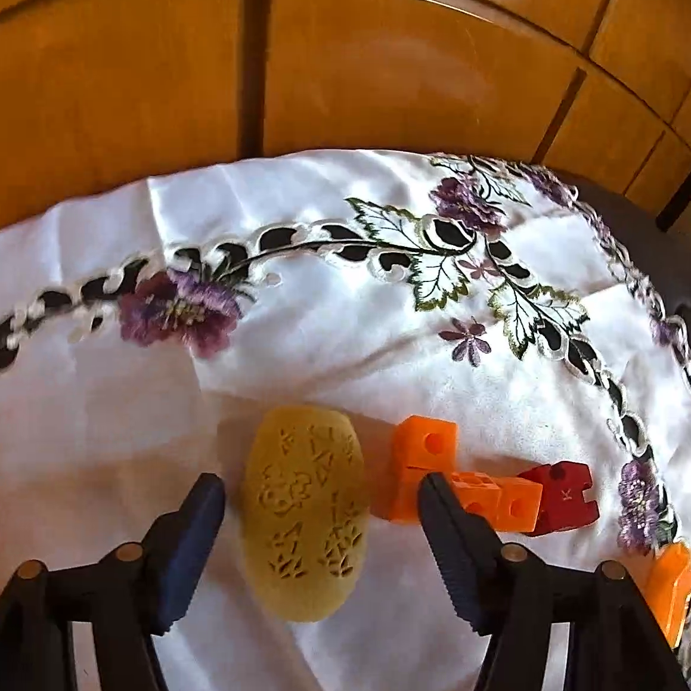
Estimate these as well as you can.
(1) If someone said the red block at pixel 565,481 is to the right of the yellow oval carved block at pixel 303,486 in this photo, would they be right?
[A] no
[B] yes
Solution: B
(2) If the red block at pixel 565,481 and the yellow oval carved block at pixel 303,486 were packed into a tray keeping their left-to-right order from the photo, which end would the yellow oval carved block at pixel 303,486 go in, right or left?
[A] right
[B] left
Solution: B
